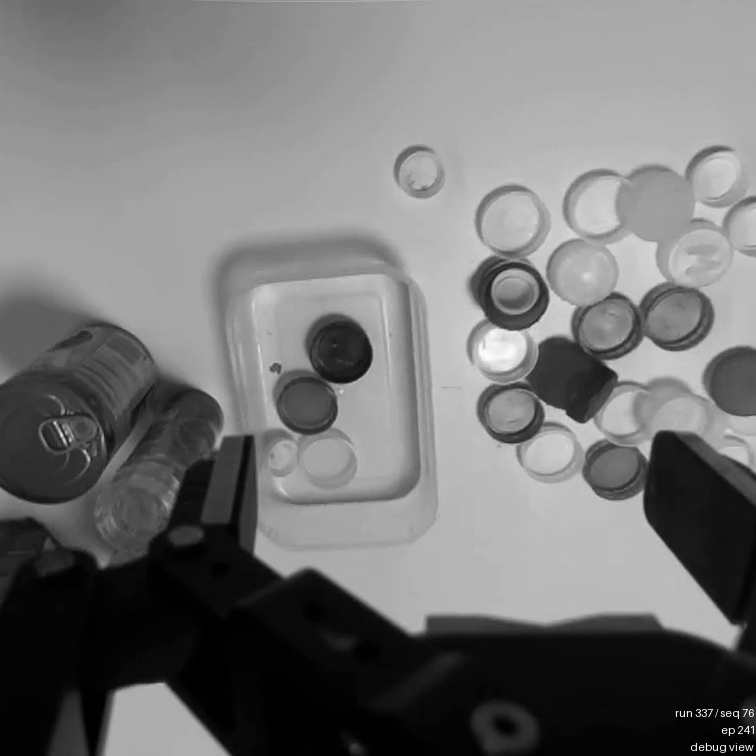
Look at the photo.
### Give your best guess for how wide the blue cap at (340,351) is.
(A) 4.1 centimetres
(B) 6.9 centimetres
A

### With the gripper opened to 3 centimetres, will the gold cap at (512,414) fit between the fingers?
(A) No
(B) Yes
A

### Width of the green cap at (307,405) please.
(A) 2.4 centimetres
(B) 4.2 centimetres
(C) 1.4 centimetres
B

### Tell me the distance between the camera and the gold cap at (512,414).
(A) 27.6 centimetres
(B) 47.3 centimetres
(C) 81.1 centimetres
B

